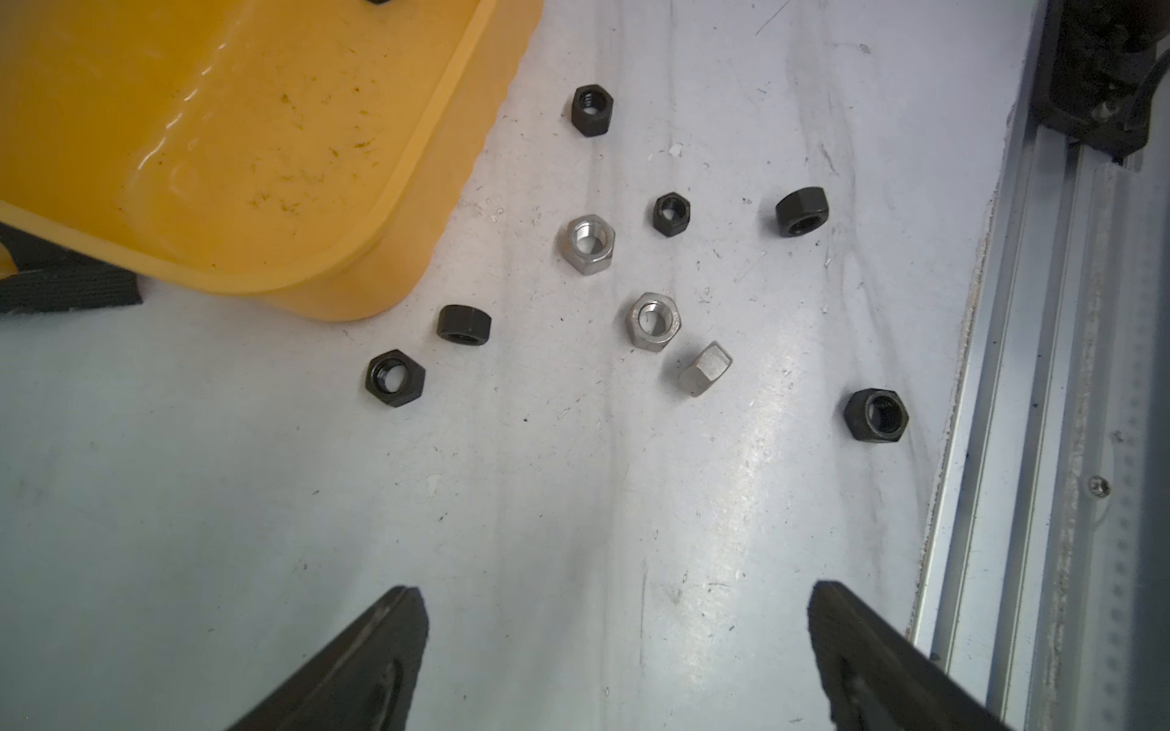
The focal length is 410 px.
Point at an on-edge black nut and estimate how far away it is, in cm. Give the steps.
Pixel: (465, 323)
Edge pixels: (438, 321), (490, 328)
Apparent size = sqrt((490 - 438)**2 + (328 - 321)**2) = 52 px
True size ~ 2.1 cm
Depth = focal length * true size / apparent size = 410 * 2.1 / 52 = 16.6 cm
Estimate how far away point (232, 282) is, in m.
0.123
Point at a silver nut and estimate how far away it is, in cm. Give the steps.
Pixel: (652, 321)
Edge pixels: (633, 343), (672, 300)
Apparent size = sqrt((672 - 633)**2 + (343 - 300)**2) = 58 px
True size ~ 2.7 cm
Depth = focal length * true size / apparent size = 410 * 2.7 / 58 = 19.1 cm
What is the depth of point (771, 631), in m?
0.183
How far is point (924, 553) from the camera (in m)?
0.199
